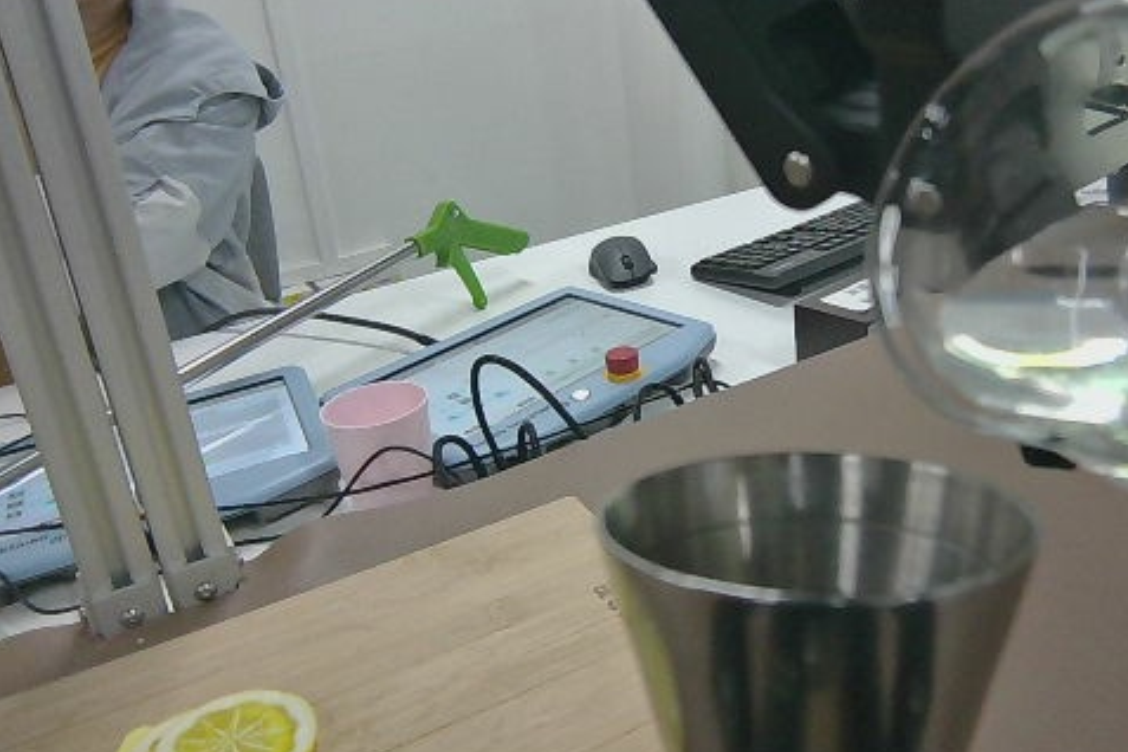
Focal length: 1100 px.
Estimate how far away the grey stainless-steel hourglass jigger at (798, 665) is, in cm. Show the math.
True span ≈ 3.9 cm
Edges: (639, 665), (996, 665)
Span in the image = 996 - 639 = 357 px
Distance from the camera = focal length · true span / span in the image = 1100 · 3.9 / 357 = 12.0 cm
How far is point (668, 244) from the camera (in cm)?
135.6
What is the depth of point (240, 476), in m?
0.814
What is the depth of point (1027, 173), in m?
0.155
